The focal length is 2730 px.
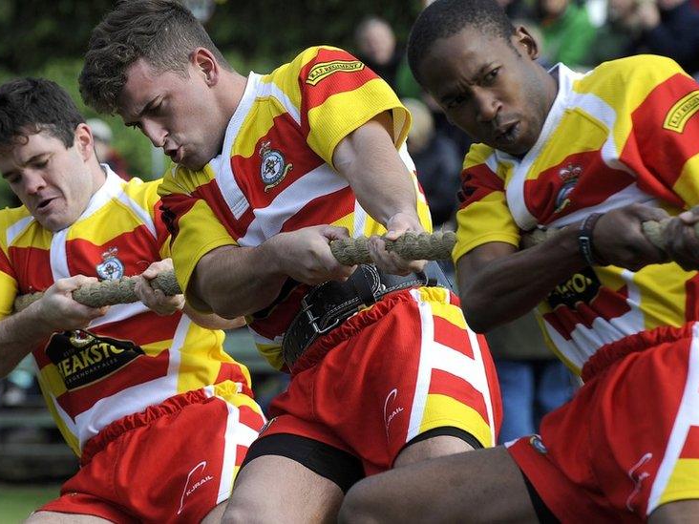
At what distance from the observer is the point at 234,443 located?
9064 millimetres

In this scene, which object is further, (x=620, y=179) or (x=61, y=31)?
(x=61, y=31)

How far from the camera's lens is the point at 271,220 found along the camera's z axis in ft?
27.2

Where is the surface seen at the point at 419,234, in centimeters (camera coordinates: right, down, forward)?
(18, -7, 712)

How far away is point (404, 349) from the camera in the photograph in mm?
7784

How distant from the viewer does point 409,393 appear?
7624 mm

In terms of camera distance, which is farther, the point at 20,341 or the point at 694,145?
the point at 20,341

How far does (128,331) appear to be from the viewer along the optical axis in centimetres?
961

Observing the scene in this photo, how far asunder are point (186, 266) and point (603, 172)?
6.71 ft

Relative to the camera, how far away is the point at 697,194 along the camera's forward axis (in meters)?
6.49

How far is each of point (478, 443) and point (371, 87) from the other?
1.21 m

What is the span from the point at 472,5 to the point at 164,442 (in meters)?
2.41

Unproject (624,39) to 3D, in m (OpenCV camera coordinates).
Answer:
(2.06, -1.67, 20.49)

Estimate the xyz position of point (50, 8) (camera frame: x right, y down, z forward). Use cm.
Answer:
(-476, -404, 4340)

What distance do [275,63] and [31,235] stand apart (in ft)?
96.9

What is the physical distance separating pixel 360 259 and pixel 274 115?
111 centimetres

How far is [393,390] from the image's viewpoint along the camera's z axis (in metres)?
7.68

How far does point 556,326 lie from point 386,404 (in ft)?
2.00

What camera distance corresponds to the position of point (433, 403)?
7581 millimetres

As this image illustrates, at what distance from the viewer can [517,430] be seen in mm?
15160

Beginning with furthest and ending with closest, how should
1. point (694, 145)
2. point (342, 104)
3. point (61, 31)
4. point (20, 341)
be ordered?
point (61, 31)
point (20, 341)
point (342, 104)
point (694, 145)

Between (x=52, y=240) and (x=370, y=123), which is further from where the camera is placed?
(x=52, y=240)

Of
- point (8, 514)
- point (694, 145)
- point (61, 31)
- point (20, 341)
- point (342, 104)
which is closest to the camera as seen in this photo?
point (694, 145)
